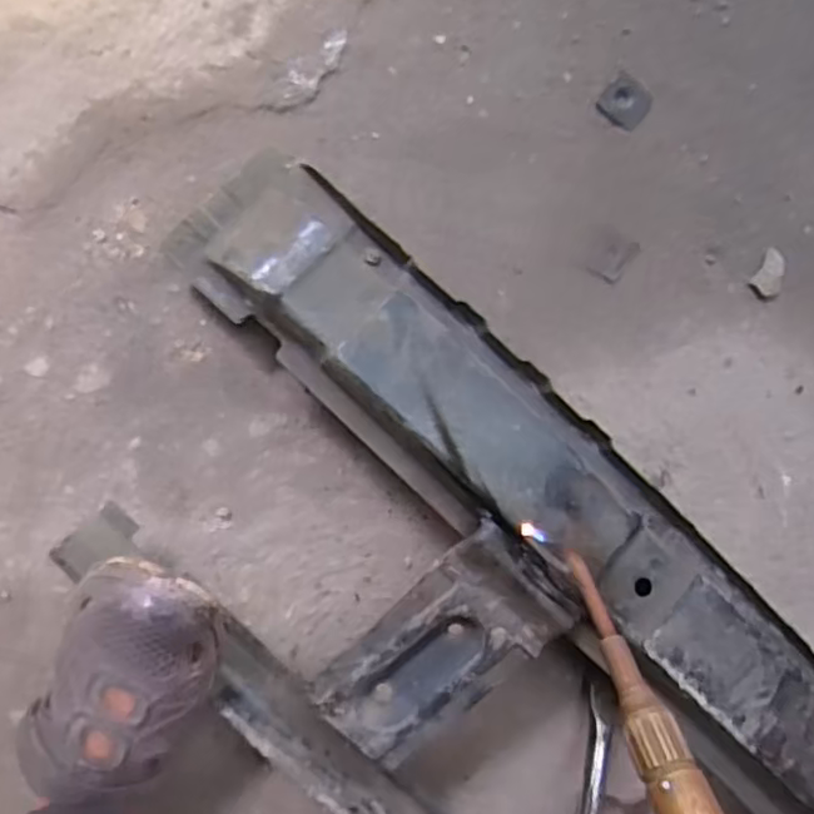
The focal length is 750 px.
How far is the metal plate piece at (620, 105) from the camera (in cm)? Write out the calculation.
Edges: (606, 86), (643, 119)
Actual size ≈ 3.8 cm
Size in pixels = sqrt((643 - 606)^2 + (119 - 86)^2) = 50 px
Distance from the camera = focal length * actual size / size in pixels = 750 * 3.8 / 50 = 57.0 cm
